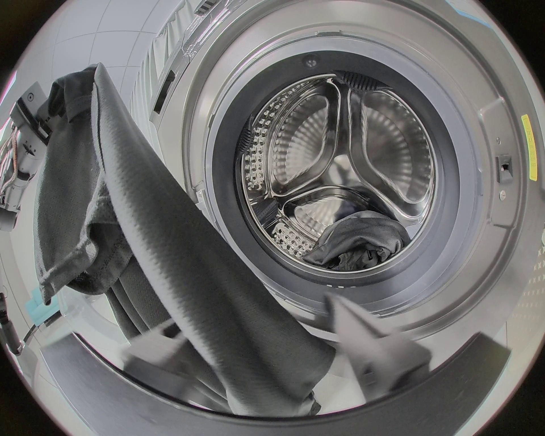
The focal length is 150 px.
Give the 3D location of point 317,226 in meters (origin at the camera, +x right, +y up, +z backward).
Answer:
(0.147, -0.032, -0.477)

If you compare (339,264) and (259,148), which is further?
(259,148)

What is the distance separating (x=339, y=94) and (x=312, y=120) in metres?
0.104

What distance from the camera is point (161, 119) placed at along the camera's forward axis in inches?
9.29

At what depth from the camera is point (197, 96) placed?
0.167 metres

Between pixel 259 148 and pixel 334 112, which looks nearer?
pixel 334 112

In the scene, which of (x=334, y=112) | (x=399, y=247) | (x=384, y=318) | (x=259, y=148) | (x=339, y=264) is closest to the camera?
(x=384, y=318)

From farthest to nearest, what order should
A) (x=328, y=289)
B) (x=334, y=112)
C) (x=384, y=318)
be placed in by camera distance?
(x=334, y=112) > (x=328, y=289) > (x=384, y=318)

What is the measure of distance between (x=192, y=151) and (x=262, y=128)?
25.4cm

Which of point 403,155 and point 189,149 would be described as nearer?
point 189,149

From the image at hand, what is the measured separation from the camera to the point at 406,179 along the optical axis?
0.287m

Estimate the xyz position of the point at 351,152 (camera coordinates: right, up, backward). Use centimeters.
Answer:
(19.4, 16.3, -32.3)

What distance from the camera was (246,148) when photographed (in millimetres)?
225

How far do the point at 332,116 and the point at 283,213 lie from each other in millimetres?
346

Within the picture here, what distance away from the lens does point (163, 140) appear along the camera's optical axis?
0.846ft

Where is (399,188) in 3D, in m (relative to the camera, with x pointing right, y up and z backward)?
(0.326, 0.073, -0.304)

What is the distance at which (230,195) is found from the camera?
0.244m

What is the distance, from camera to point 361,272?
0.206m

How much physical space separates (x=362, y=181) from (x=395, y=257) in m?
0.230

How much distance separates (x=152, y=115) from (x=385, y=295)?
53.7 cm

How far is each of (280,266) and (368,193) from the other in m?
0.295

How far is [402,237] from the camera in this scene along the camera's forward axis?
0.188 m

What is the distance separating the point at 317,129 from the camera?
1.197 ft
